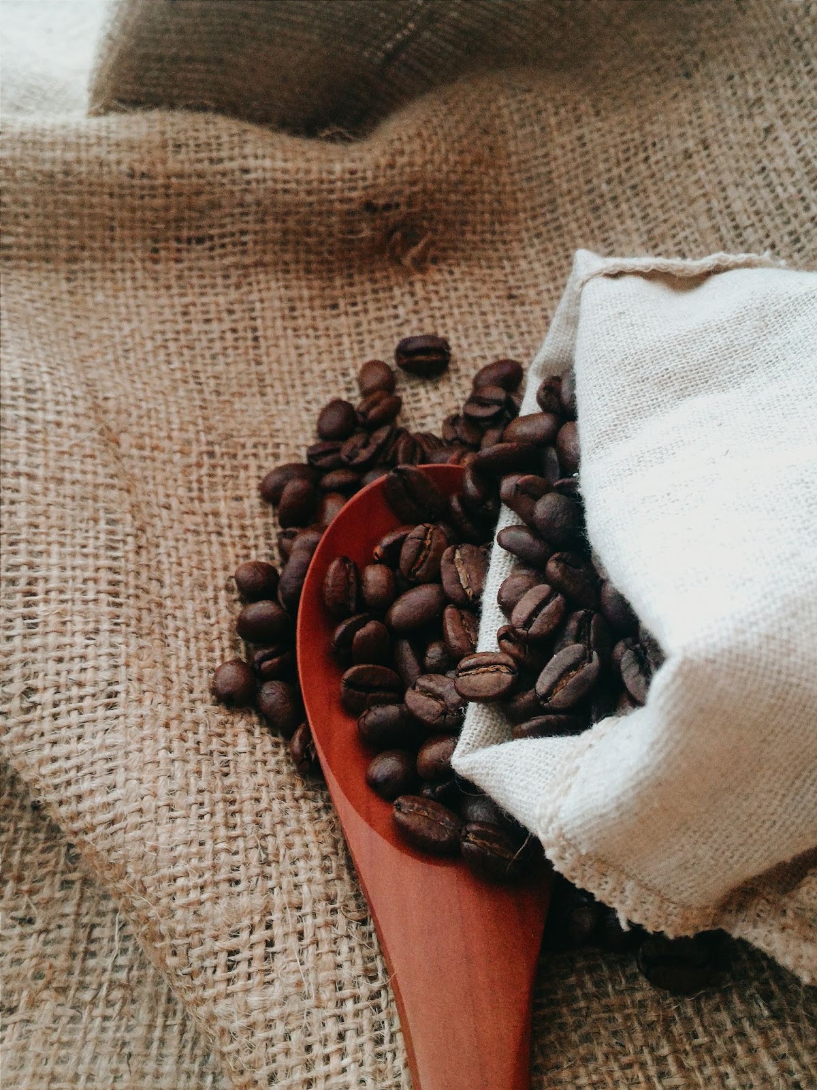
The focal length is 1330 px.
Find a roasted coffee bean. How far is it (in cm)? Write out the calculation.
Location: (550, 726)
Opposite edges: (512, 730), (586, 723)
Size in the image = √((586 - 512)² + (730 - 723)²) = 74 px
Actual size ≈ 1.1 cm
Depth = focal length · actual size / size in the image = 1330 · 1.1 / 74 = 19.8 cm
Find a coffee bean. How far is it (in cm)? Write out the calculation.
Location: (568, 678)
Opposite edges: (544, 706), (591, 652)
Size in the image = √((591 - 544)² + (706 - 652)²) = 72 px
Actual size ≈ 1.1 cm
Depth = focal length · actual size / size in the image = 1330 · 1.1 / 72 = 20.3 cm
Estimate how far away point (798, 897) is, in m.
0.19
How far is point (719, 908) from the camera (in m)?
0.20
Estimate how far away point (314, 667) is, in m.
0.23
